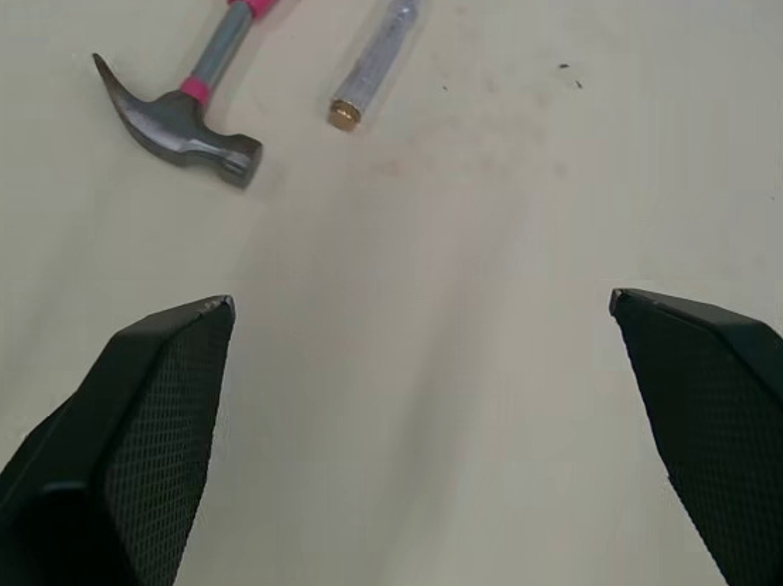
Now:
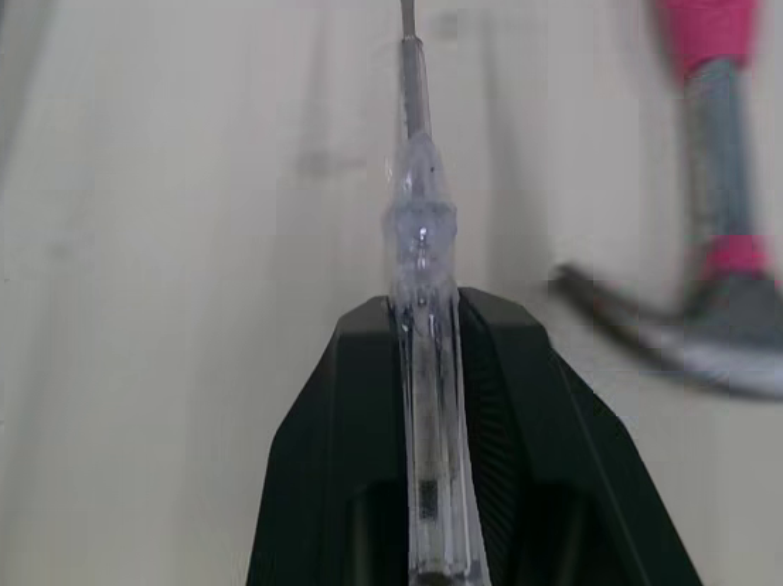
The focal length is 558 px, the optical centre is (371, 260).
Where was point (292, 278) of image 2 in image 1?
out of view
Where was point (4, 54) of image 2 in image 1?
out of view
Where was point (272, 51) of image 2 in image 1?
out of view
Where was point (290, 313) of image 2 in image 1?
out of view
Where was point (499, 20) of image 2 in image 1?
out of view
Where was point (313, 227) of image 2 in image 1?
[16, 16]
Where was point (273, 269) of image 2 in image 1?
out of view
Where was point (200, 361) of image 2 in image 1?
out of view
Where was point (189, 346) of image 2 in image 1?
out of view
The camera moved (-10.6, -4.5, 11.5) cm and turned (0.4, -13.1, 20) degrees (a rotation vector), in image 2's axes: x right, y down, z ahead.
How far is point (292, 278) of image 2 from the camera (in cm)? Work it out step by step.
In image 1: out of view, so can't triangulate
Estimated depth ≈ 14.8 cm
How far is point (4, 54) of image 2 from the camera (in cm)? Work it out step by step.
In image 1: out of view, so can't triangulate
Estimated depth ≈ 18.2 cm
